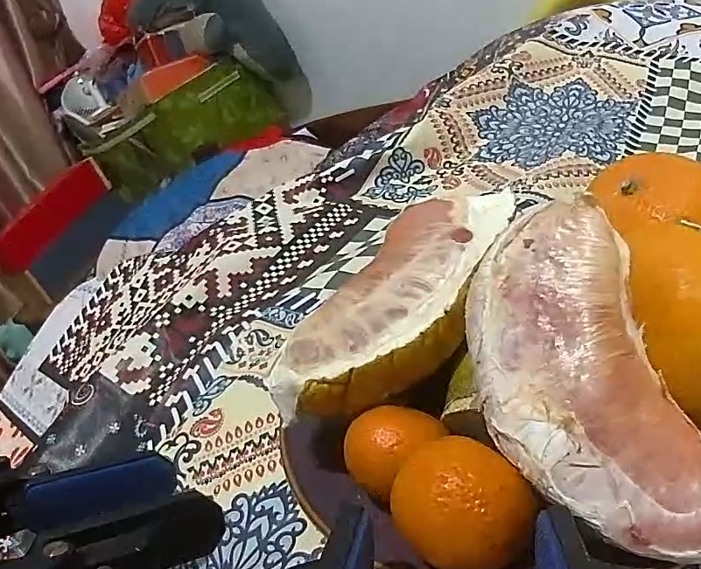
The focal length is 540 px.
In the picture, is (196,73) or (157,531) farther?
(196,73)

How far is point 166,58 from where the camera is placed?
1.50 metres

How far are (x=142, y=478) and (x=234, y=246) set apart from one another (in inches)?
7.44

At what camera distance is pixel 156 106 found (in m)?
1.41

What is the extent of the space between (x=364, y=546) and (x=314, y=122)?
100.0 cm

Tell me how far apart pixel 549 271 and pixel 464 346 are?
43 mm

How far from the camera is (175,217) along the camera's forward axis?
0.98 meters

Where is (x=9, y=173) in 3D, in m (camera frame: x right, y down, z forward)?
(-1.133, -0.418, 1.511)

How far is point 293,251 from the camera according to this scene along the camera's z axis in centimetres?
33.1

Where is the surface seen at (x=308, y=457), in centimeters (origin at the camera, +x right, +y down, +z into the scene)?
(-1.6, 5.9, 18.1)

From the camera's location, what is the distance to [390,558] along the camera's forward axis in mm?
132

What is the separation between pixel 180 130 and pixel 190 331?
4.298 feet

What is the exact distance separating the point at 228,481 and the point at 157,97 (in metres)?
1.45

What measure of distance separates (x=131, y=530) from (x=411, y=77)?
1555mm

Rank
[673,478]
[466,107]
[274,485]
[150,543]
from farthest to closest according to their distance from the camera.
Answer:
[466,107] → [274,485] → [150,543] → [673,478]

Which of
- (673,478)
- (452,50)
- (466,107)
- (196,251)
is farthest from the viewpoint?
(452,50)

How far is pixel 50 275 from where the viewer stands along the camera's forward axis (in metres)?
1.00

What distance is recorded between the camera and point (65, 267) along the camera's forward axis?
1018 mm

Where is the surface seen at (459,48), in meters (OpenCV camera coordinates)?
(0.265, -0.660, 1.376)

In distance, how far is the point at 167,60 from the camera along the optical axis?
4.928 ft

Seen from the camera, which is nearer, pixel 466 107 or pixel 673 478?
pixel 673 478

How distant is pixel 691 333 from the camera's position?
0.11 metres

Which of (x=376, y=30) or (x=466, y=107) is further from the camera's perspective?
(x=376, y=30)
